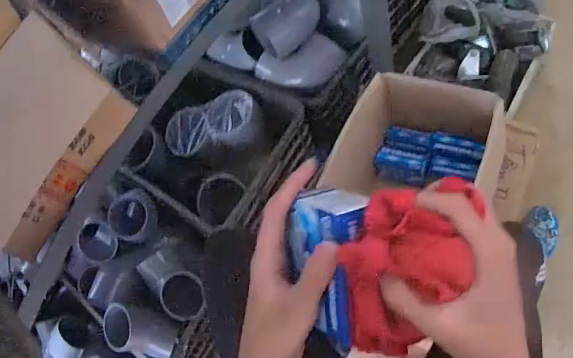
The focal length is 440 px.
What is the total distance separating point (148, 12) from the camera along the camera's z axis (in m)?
0.443

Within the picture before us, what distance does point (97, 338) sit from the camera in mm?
904

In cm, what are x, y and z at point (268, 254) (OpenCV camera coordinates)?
(-1.3, 5.3, 30.8)

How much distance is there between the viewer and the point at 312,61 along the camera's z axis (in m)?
1.023

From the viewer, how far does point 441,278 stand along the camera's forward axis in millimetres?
242

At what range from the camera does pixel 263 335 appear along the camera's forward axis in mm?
301

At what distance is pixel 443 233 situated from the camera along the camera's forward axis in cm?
25.2

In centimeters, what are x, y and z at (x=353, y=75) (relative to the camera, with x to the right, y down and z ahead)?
(15.6, -24.8, 102.2)

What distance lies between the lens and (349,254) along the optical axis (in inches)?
10.47

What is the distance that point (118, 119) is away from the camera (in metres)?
0.475

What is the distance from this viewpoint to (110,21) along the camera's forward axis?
16.65 inches

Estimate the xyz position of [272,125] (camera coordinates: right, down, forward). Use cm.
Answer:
(-3.2, -12.2, 100.0)
